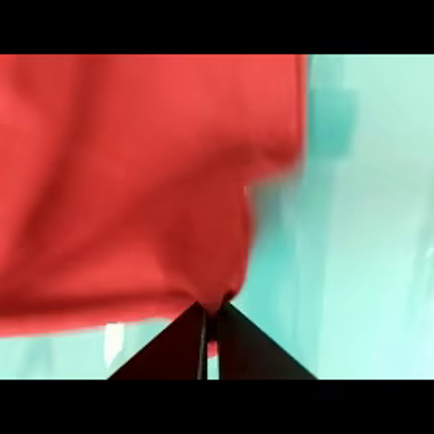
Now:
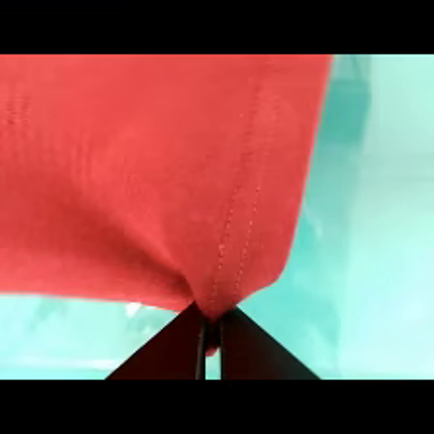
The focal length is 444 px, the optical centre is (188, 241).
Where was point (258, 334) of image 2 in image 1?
on the gripper
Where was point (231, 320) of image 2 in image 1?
on the gripper
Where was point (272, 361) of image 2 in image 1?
on the gripper
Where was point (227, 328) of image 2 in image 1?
on the gripper
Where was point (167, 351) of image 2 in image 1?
on the gripper
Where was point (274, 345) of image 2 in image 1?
on the gripper
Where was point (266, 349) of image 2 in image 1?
on the gripper
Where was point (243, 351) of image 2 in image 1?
on the gripper
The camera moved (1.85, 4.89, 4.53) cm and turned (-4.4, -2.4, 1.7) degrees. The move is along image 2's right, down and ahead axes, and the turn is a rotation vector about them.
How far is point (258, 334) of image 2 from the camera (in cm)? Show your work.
Match in image 1: it moves with the camera, so can't triangulate
Estimated depth ≈ 12.9 cm
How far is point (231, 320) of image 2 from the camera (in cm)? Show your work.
Match in image 1: it moves with the camera, so can't triangulate
Estimated depth ≈ 14.0 cm
